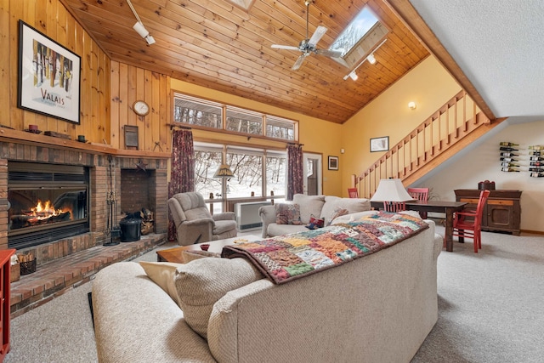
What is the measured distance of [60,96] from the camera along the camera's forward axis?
3.12m

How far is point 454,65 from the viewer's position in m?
2.65

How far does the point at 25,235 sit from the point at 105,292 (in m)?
2.57

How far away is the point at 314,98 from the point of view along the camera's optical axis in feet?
22.7

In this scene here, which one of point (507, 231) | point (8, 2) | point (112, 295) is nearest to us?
point (112, 295)

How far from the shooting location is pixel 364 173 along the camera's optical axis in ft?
23.1

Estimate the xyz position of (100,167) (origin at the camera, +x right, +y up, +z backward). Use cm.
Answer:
(-250, 20, -375)

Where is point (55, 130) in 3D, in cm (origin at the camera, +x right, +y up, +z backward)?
(-259, 61, -308)

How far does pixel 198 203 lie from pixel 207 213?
258 mm

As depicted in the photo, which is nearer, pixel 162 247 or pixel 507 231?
pixel 162 247

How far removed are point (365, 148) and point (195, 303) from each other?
26.5ft

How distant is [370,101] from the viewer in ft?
26.2

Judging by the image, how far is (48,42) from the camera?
2922 millimetres

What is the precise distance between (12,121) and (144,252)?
2255mm

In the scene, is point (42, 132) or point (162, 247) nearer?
point (42, 132)

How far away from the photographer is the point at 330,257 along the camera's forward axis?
3.29 ft

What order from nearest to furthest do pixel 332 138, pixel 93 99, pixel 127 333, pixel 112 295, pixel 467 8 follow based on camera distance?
pixel 127 333 < pixel 112 295 < pixel 467 8 < pixel 93 99 < pixel 332 138

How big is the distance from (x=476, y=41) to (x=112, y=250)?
181 inches

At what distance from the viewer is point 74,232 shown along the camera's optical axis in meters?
3.40

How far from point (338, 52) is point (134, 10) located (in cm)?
296

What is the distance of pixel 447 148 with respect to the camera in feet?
17.9

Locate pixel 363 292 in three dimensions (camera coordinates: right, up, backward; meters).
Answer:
(0.41, -0.49, -1.14)

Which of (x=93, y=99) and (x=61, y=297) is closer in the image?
(x=61, y=297)
